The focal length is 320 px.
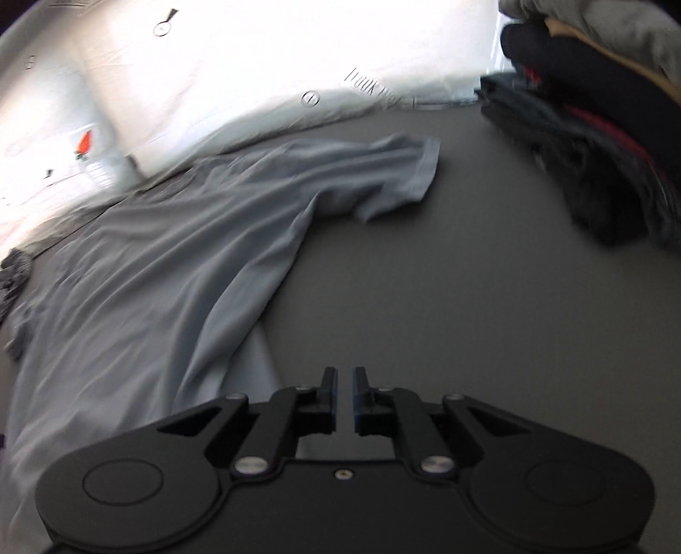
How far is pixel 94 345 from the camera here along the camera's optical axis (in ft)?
0.877

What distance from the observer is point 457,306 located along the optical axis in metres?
0.233

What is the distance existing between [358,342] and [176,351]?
0.502ft

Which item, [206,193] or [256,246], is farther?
[206,193]

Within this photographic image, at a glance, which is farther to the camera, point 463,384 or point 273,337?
point 273,337

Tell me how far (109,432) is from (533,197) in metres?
0.480

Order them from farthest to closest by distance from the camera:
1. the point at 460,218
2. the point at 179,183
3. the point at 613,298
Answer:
the point at 179,183 > the point at 460,218 > the point at 613,298

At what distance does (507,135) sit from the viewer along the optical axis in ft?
1.229

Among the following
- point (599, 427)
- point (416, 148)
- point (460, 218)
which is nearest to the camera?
point (599, 427)

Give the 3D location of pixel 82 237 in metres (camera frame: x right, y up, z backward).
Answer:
(-0.552, 0.122, -0.482)

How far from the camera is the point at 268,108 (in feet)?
1.666

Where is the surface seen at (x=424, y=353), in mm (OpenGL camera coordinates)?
(52, -39, -214)

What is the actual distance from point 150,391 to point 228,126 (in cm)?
49.5

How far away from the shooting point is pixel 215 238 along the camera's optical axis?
1.078 feet

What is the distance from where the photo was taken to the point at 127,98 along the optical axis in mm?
386

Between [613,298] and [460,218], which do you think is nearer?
[613,298]

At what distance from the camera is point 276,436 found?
0.068 m

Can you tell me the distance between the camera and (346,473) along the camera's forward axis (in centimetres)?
5.5

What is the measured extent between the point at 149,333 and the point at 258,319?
115 mm

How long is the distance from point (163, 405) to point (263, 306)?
0.390 feet

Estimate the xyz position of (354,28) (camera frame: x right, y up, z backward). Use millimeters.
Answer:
(10, 457, -403)

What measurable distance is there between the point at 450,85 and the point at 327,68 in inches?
9.27

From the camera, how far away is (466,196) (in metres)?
0.316
